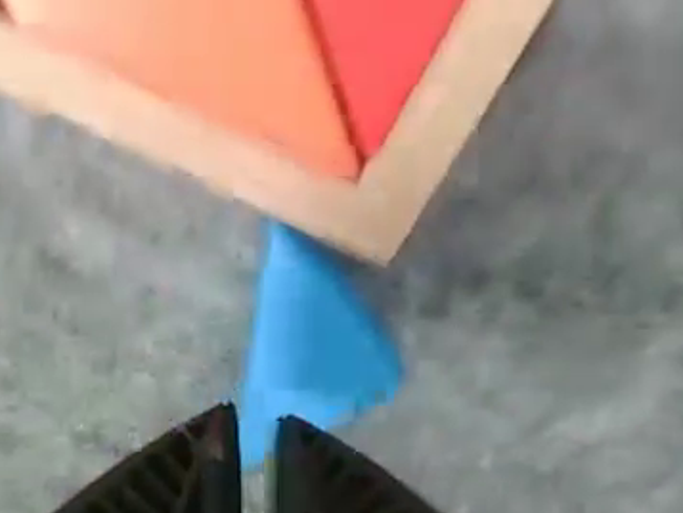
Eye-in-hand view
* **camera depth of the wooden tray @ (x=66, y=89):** 11cm.
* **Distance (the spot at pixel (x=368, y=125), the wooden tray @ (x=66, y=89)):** 4cm.
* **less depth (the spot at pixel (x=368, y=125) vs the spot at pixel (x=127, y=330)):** The spot at pixel (x=368, y=125).
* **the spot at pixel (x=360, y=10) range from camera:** 11cm.
